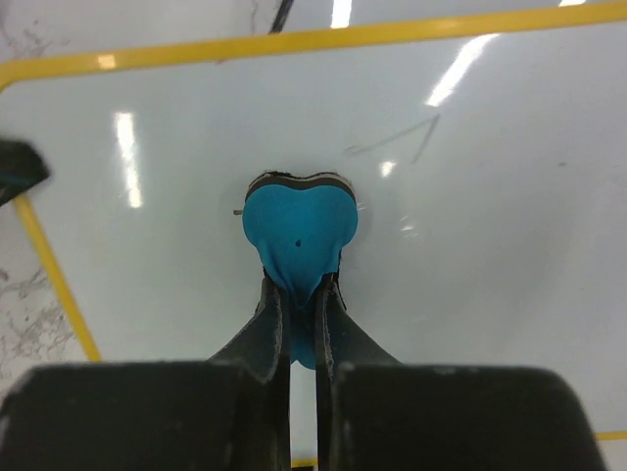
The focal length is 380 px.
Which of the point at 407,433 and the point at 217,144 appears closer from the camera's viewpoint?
the point at 407,433

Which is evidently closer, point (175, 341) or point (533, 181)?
point (533, 181)

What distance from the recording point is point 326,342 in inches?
3.44

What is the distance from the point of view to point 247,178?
0.137m

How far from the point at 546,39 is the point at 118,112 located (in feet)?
0.457

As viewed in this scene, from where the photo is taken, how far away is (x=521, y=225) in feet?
0.490

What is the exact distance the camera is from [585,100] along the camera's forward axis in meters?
0.127

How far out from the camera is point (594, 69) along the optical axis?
124 mm

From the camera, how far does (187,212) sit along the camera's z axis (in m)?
0.141

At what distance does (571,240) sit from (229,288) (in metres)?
0.140

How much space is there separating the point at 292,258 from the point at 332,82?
5.8 centimetres

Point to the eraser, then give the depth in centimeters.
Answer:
(298, 225), 12.2 centimeters

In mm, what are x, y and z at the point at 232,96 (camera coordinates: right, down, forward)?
(-25, -45, 122)

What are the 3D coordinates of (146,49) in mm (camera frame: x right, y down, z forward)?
(-51, -57, 116)

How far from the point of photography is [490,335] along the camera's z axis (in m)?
0.179

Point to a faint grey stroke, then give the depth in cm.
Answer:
(403, 133), 13.2 cm

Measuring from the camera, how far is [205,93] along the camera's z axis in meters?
0.122

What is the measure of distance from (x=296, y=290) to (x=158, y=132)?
0.228 ft

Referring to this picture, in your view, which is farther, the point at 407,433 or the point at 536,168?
the point at 536,168
